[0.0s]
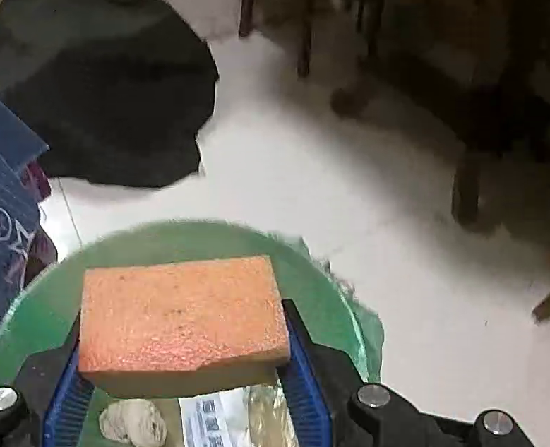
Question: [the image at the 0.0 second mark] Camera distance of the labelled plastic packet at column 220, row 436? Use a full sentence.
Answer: The scene depth at the labelled plastic packet at column 220, row 436 is 30.9cm.

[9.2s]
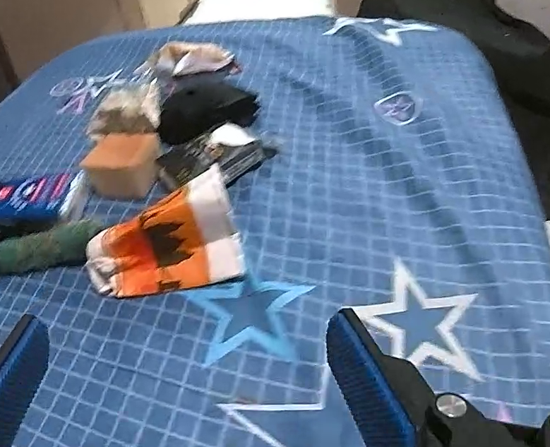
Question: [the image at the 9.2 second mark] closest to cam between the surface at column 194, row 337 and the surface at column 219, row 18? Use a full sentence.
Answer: Of the surface at column 194, row 337 and the surface at column 219, row 18, the camera is closer to the surface at column 194, row 337.

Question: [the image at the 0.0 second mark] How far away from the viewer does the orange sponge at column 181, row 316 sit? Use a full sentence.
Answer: Along the camera's viewing axis, the orange sponge at column 181, row 316 is 9.6cm out.

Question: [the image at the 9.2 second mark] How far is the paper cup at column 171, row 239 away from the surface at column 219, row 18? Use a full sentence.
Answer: A straight line from the paper cup at column 171, row 239 to the surface at column 219, row 18 would be 234.3cm long.

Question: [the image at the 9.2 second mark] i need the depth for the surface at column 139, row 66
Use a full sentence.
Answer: The surface at column 139, row 66 sits 48.3cm from the camera.

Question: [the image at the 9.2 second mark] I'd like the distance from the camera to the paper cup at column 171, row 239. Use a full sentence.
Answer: Along the camera's viewing axis, the paper cup at column 171, row 239 is 23.5cm out.

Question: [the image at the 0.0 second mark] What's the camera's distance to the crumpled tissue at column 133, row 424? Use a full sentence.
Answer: The camera sees the crumpled tissue at column 133, row 424 at a depth of 33.0cm.

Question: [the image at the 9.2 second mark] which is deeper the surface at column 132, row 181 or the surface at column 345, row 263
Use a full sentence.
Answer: Checking the surface at column 132, row 181 against the surface at column 345, row 263, the farther from the camera turns out to be the surface at column 132, row 181.

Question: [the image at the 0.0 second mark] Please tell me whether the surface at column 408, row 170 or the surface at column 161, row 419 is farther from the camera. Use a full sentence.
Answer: Of the surface at column 408, row 170 and the surface at column 161, row 419, the one farther from the camera is the surface at column 408, row 170.

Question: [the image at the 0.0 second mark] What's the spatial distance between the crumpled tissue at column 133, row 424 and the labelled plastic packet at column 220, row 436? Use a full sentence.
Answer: A straight line from the crumpled tissue at column 133, row 424 to the labelled plastic packet at column 220, row 436 would be 8.1cm long.

